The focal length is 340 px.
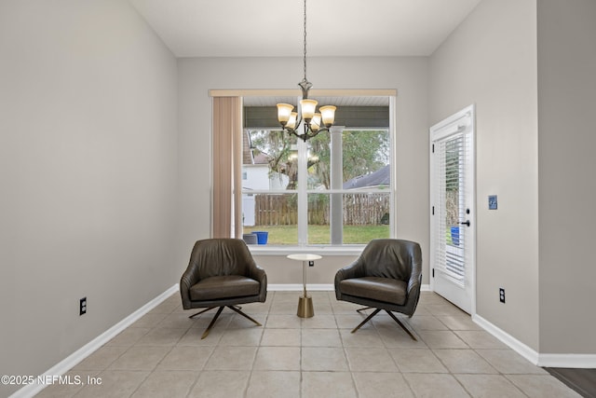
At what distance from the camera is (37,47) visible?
86.9 inches

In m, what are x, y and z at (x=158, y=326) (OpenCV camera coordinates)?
(-1.37, 1.26, 3.31)

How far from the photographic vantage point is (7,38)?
1.98 m

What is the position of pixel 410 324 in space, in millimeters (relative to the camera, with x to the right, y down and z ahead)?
(1121, 1256, 3355)

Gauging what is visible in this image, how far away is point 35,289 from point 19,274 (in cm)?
18

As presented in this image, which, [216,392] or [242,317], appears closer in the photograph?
[216,392]

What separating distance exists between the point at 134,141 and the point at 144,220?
861 mm

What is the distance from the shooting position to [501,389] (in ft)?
7.29

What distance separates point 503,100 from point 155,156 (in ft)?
12.0

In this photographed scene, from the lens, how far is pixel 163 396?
213cm

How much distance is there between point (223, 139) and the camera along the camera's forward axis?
467cm

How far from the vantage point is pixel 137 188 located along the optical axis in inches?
139

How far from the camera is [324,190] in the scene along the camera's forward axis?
4789 mm

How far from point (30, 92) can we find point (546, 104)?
141 inches

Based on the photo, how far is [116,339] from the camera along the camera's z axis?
2996 millimetres

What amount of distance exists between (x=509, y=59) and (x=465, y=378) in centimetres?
260

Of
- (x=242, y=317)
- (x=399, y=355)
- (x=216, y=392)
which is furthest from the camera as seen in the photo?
(x=242, y=317)

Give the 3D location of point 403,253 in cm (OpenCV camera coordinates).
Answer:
(113, 59, 359)

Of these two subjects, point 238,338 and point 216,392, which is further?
point 238,338

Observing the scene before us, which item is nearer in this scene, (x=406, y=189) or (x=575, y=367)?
(x=575, y=367)

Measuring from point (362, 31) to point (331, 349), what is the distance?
345 cm

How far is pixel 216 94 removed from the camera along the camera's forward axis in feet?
15.2

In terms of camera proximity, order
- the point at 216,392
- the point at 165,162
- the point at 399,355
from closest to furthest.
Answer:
1. the point at 216,392
2. the point at 399,355
3. the point at 165,162
